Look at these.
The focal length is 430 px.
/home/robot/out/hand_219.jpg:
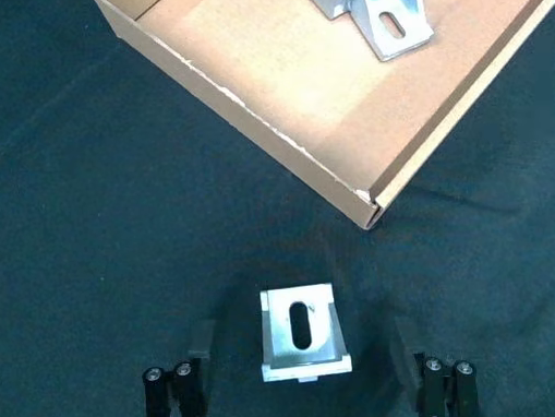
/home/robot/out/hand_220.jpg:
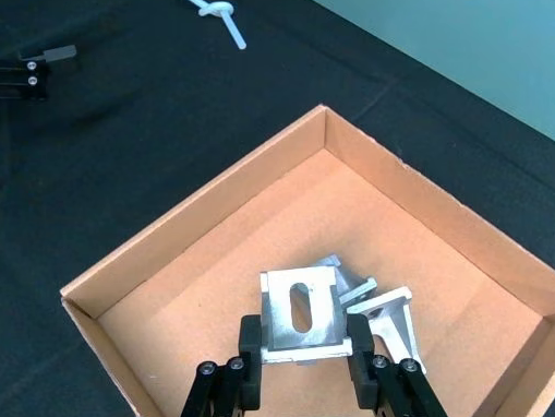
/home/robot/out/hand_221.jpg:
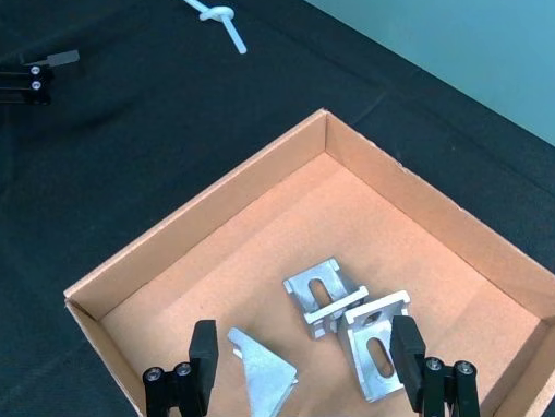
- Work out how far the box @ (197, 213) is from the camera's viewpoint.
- About 264 millimeters.
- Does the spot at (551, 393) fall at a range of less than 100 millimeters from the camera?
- No.
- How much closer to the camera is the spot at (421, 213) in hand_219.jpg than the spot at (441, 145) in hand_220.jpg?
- 97 millimeters.
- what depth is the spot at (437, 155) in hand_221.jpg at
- About 326 millimeters.
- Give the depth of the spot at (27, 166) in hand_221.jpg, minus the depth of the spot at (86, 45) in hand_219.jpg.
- 58 millimeters.
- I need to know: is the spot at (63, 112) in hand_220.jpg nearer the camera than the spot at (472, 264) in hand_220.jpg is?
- No.
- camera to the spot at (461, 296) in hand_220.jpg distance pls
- About 263 millimeters.
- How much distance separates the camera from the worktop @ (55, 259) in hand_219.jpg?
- About 225 millimeters.
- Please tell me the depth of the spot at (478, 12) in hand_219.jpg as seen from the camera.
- About 265 millimeters.
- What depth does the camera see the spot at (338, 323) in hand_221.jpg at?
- About 239 millimeters.
